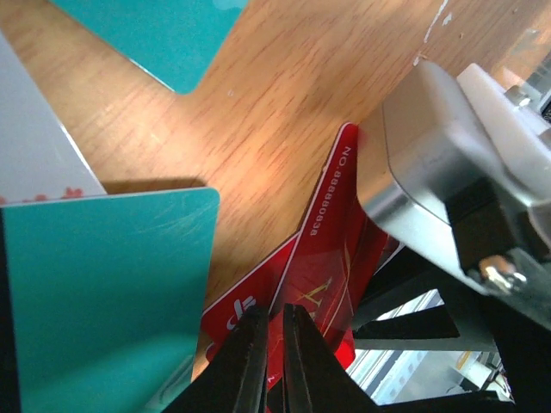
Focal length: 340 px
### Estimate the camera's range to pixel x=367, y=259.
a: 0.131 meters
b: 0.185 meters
a

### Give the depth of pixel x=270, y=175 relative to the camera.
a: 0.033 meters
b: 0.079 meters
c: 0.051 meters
b

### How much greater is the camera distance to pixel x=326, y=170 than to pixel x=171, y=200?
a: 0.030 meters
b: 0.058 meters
a

